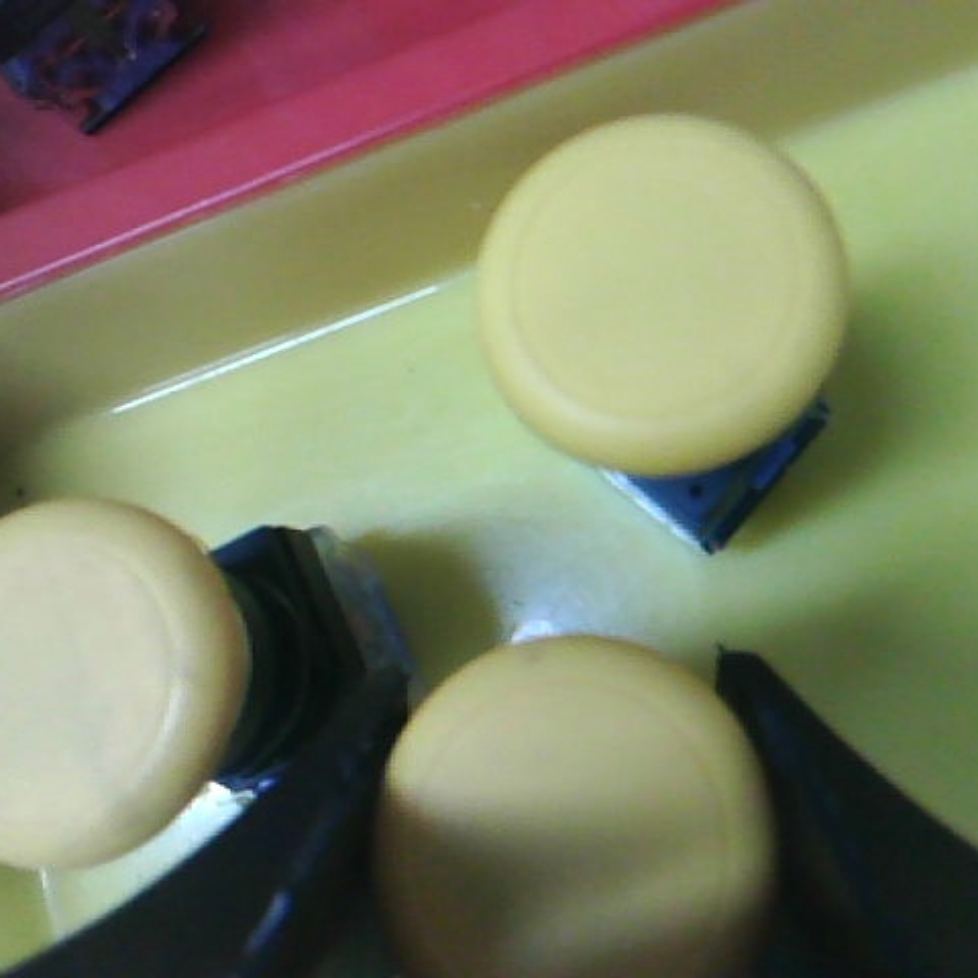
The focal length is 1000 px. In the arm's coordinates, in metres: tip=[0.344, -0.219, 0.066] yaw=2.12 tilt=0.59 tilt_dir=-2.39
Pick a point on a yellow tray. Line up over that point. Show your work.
Yellow tray: at (976, 575)
Where the gripper would land: (581, 741)
Offset right in the picture ~ 0.059 m
Offset up in the picture ~ 0.023 m
Picture right, in the arm's axes = (cos(yaw), sin(yaw)) = (cos(2.12), sin(2.12)) = (-0.522, 0.853)
Picture up, in the arm's axes = (-sin(yaw), cos(yaw)) = (-0.853, -0.522)
Move = offset right * picture right + offset up * picture up = 0.059 * (-0.522, 0.853) + 0.023 * (-0.853, -0.522) = (-0.050, 0.038) m
New position = tip + move = (0.344, -0.219) + (-0.050, 0.038) = (0.294, -0.181) m
Length of the move = sqrt((-0.050)**2 + 0.038**2) = 0.063 m
Already lined up (within 0.02 m)? 0.063 >= 0.02, so no
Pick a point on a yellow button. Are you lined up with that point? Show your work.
Yellow button: at (80, 661)
Where the gripper would land: (581, 741)
Offset right in the picture ~ -0.049 m
Offset up in the picture ~ 0.009 m
Picture right, in the arm's axes = (cos(yaw), sin(yaw)) = (cos(2.12), sin(2.12)) = (-0.522, 0.853)
Picture up, in the arm's axes = (-sin(yaw), cos(yaw)) = (-0.853, -0.522)
Move = offset right * picture right + offset up * picture up = -0.049 * (-0.522, 0.853) + 0.009 * (-0.853, -0.522) = (0.018, -0.046) m
New position = tip + move = (0.344, -0.219) + (0.018, -0.046) = (0.362, -0.265) m
Length of the move = sqrt(0.018**2 + (-0.046)**2) = 0.049 m
Lined up (within 0.02 m)? 0.049 >= 0.02, so no
